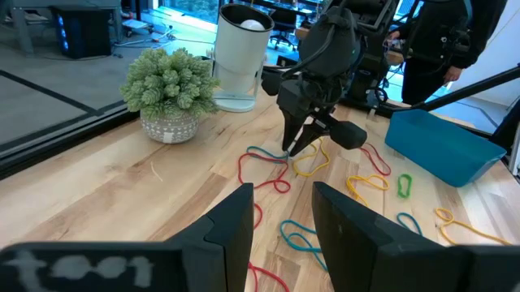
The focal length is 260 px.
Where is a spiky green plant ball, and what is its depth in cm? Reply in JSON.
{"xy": [166, 89], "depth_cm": 36.3}
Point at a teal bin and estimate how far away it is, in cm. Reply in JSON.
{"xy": [453, 153], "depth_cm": 46.8}
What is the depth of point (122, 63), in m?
2.96
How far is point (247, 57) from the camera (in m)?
0.51
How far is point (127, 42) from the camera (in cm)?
356.1
